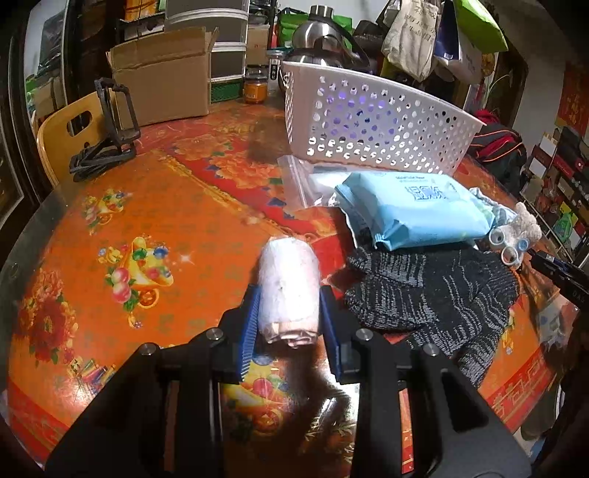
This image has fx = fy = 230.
From the viewpoint of this photo, the pale pink rolled fluffy cloth at (289, 294) is 4.1 inches away.
Relative to the camera, the white perforated plastic basket at (372, 125) sits at a depth of 9.0 inches.
The picture puts the spot at (479, 182) at a depth of 13.6 inches.
When the spot at (147, 292) and the spot at (101, 223) are compared by camera distance, the farther is the spot at (101, 223).
From where the picture was taken, the spot at (236, 231) is about 7.3 inches away.
Along the camera's viewing axis, the spot at (151, 118) is 14.5 inches out.
The camera's distance to the spot at (256, 260) comes out to 6.5 inches.
Seen from the camera, the spot at (238, 146) lies at a depth of 11.9 inches.
